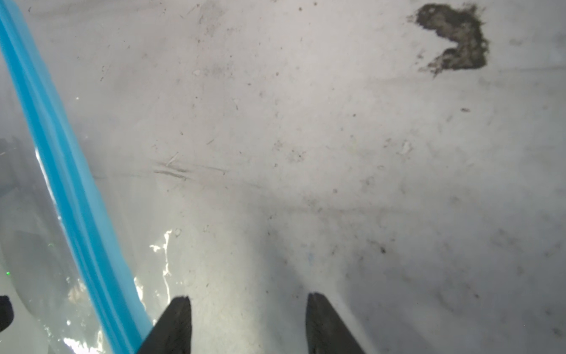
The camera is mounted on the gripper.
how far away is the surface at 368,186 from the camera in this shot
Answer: 0.118 m
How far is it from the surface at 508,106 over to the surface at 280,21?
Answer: 0.098 m
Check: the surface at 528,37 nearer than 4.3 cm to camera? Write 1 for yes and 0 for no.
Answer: 0
